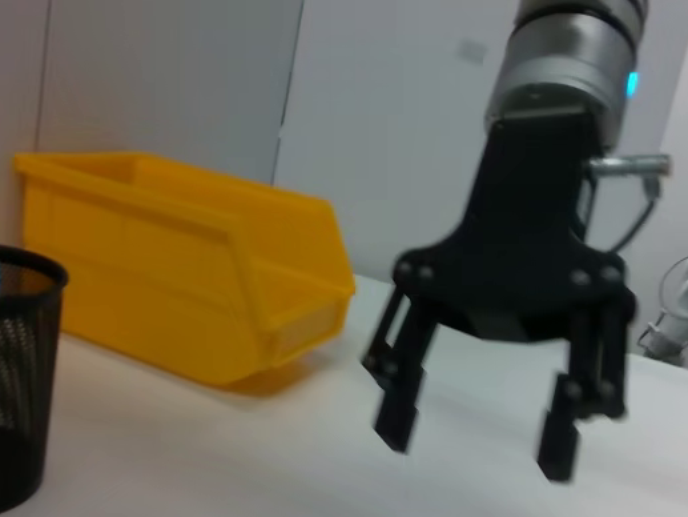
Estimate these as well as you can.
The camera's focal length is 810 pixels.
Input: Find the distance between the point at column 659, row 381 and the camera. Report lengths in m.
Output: 0.741m
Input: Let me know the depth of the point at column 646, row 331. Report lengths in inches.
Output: 79.1in
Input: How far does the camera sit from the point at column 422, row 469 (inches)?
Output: 18.9in
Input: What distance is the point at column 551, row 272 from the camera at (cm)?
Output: 33.1cm
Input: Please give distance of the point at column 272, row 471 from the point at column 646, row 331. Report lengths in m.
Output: 1.746m
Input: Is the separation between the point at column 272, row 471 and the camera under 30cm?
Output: no
